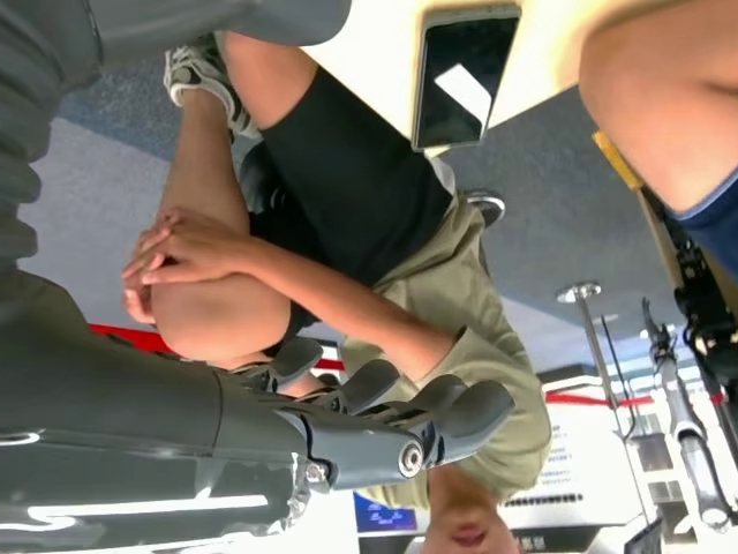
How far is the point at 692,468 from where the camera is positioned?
161.2 cm

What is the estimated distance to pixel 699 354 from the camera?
1716 mm

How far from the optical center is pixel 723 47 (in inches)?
14.19

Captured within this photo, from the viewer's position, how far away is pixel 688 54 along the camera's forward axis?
36.5cm

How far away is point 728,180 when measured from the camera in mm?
387

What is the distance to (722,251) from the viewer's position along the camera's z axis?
0.425 m

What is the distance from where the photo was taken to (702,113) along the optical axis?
0.374 m
